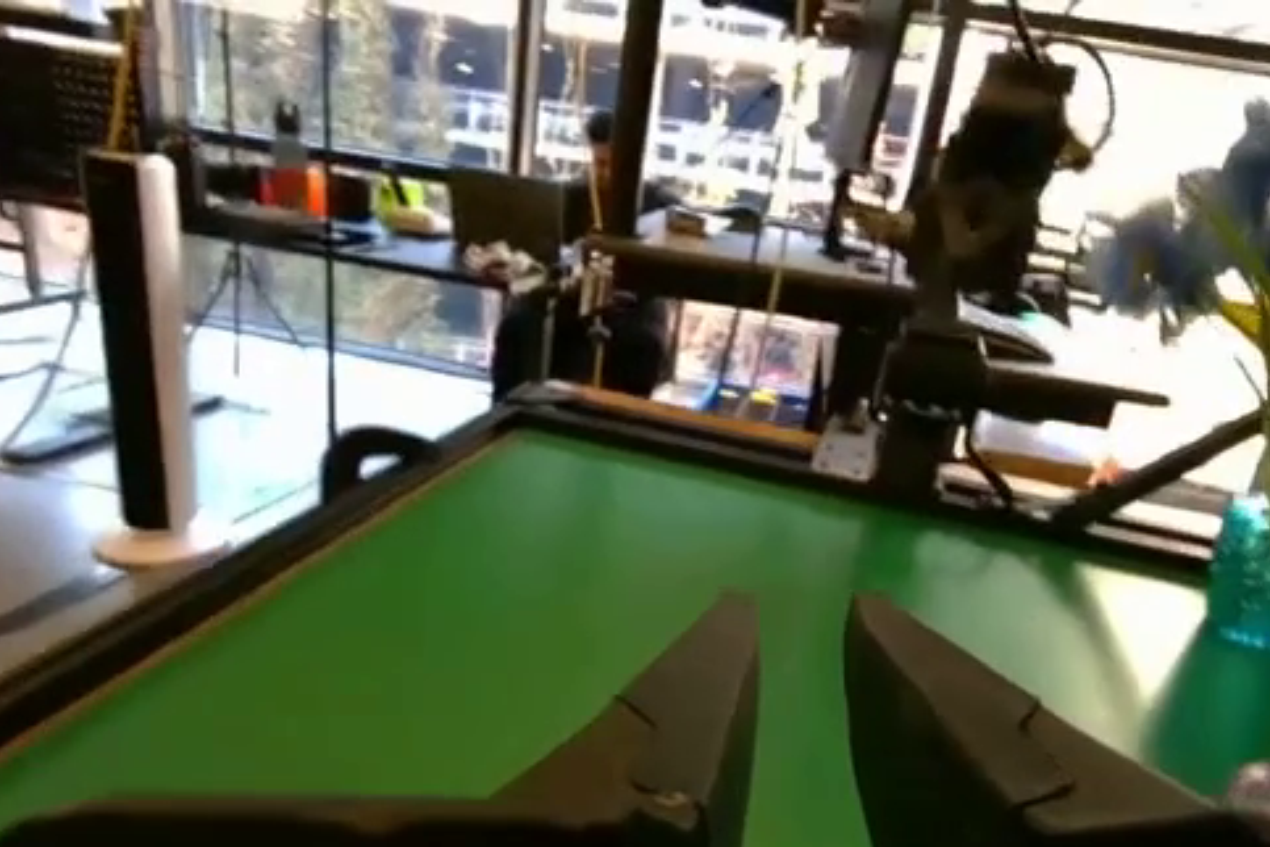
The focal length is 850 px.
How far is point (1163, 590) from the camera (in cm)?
70.9
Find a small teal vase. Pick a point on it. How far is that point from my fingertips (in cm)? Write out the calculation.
Where the fingertips would meet: pixel (804, 630), depth ≈ 11.0 cm
Small teal vase: pixel (1252, 601), depth ≈ 63.9 cm
Forward = object depth - fingertip depth = 63.9 - 11.0 = 52.9 cm
Right of the fingertips ≈ 38.9 cm
Down from the fingertips ≈ 7.1 cm
Total distance = sqrt(forward^2 + right^2 + down^2) = sqrt(52.9^2 + 38.9^2 + 7.1^2) = 66.0 cm
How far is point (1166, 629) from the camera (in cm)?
64.2
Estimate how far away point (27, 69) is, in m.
2.11
